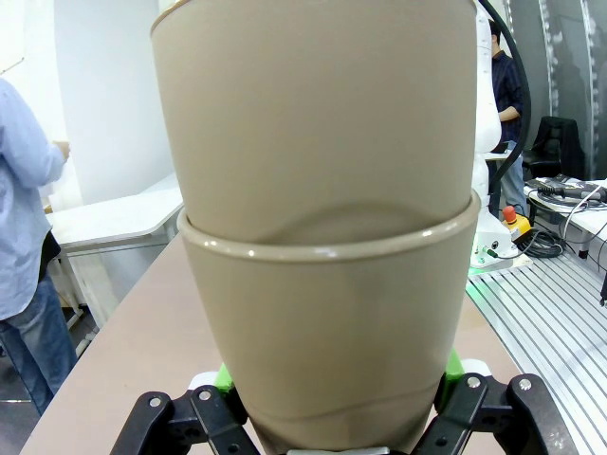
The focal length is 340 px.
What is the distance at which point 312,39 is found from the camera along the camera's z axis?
1.81 inches

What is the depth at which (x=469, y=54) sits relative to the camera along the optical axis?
5.4 cm

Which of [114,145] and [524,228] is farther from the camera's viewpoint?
[114,145]

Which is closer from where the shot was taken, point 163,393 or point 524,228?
point 163,393

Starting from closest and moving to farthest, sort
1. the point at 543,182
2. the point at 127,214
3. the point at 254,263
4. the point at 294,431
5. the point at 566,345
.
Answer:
the point at 254,263, the point at 294,431, the point at 566,345, the point at 543,182, the point at 127,214

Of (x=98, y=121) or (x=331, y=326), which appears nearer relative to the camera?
(x=331, y=326)

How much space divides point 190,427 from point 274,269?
0.065 meters

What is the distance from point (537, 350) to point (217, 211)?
664 mm

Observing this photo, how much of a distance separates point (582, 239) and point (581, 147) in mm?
2463

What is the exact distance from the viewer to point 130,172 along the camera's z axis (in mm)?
2316

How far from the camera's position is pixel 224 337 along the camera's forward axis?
0.262 ft

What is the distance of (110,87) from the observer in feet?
6.611

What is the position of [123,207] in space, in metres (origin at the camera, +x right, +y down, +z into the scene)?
(-0.794, -0.116, 1.375)

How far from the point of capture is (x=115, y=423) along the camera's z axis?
32.3cm

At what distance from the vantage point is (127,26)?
2.129 m

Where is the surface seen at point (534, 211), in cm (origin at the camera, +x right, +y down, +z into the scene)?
(77.0, -7.2, 97.0)

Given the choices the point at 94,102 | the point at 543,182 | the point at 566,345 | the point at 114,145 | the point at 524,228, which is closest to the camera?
the point at 566,345

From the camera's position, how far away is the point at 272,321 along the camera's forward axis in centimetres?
6.7

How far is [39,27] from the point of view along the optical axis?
1.333 m

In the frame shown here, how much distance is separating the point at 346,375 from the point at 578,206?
1.030 m

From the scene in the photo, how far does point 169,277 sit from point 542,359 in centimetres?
74.0

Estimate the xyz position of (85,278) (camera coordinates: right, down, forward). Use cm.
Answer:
(-145.8, 30.0, 197.2)

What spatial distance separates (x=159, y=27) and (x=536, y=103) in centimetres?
377.9
